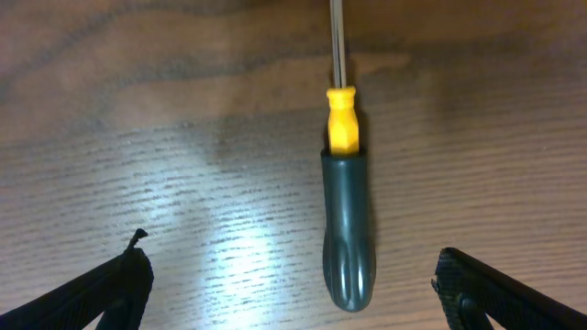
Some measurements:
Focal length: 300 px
Input: Checking alignment with the screwdriver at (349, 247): does the arm go left or right?
Output: right
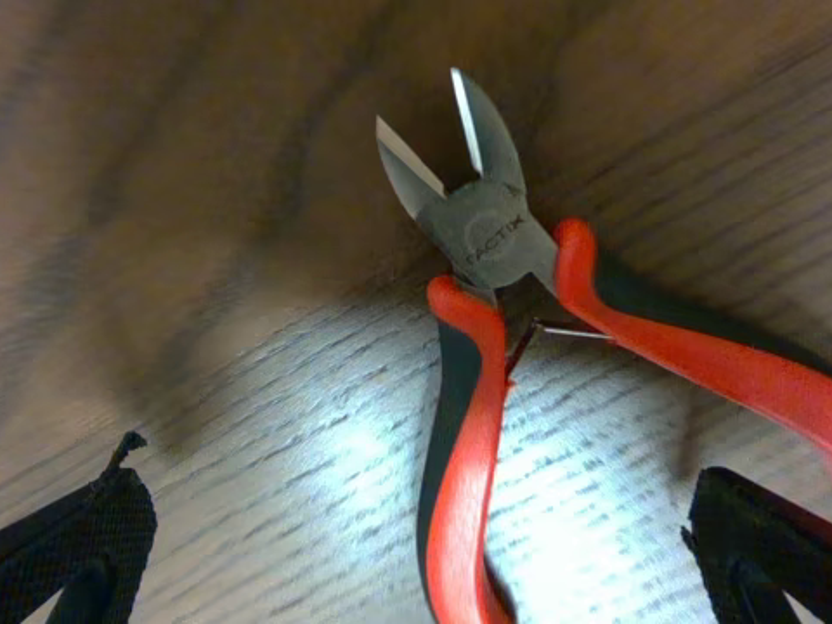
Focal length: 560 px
Input: Checking alignment with the pliers: does the arm go left or right?
Output: right
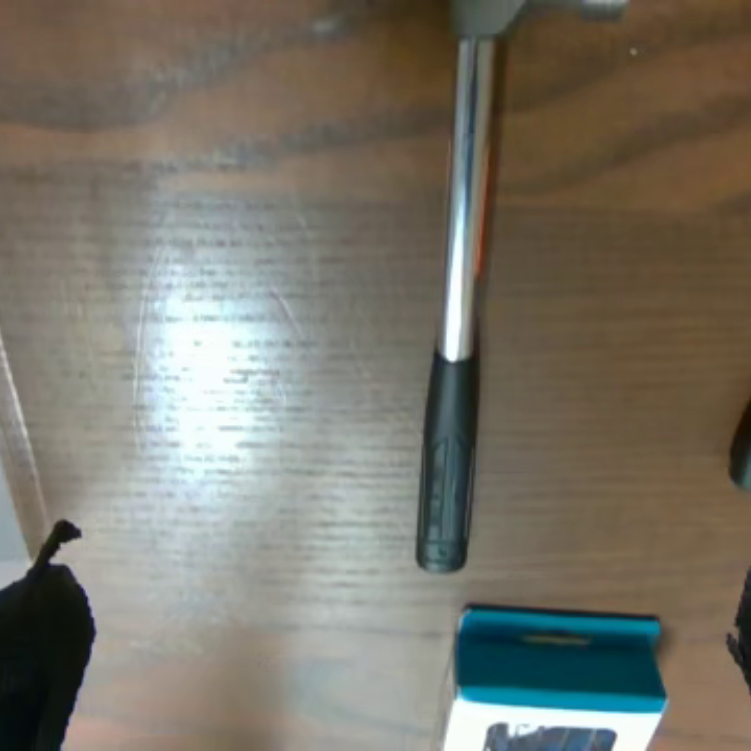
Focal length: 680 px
Input: Checking alignment with the hammer: does the arm go left or right?
Output: right
